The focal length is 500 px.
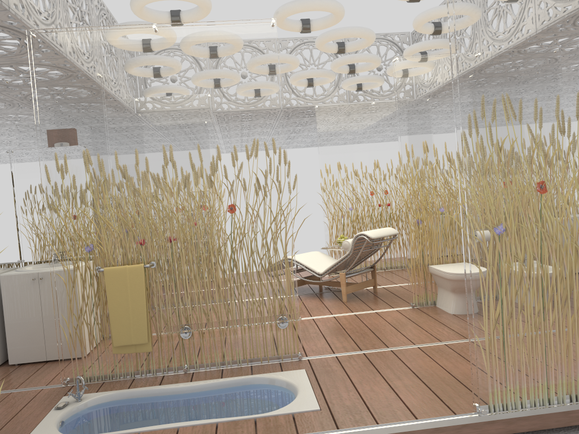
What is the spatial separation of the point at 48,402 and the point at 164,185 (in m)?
1.69

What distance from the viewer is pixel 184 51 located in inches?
146

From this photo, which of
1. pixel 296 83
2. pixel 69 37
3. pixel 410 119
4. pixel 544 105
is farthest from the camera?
pixel 296 83

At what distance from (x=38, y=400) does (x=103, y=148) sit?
71.8 inches

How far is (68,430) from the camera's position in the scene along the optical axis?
9.99 ft

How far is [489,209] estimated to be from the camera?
8.74 feet

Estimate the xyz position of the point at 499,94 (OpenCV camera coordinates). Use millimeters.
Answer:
(1109, -649, 2648)

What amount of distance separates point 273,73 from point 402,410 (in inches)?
97.8

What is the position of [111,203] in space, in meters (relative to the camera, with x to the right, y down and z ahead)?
(-1.31, -0.10, 3.68)

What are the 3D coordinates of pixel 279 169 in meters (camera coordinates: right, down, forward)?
(-0.07, -0.36, 3.80)

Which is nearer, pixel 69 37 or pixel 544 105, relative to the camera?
pixel 544 105

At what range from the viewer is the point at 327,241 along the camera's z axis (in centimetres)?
766

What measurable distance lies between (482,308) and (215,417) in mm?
1703

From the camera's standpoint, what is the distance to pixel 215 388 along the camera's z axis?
353 centimetres

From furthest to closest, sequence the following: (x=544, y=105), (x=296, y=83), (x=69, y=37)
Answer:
1. (x=296, y=83)
2. (x=69, y=37)
3. (x=544, y=105)

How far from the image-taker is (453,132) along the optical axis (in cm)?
521

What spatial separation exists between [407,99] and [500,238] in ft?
9.21

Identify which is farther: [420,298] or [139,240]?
[420,298]

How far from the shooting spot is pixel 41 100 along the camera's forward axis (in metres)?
3.61

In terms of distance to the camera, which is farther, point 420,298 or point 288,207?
point 420,298

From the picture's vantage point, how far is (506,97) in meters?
2.65

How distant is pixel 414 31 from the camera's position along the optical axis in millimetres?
8816

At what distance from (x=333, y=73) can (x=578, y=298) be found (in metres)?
5.57
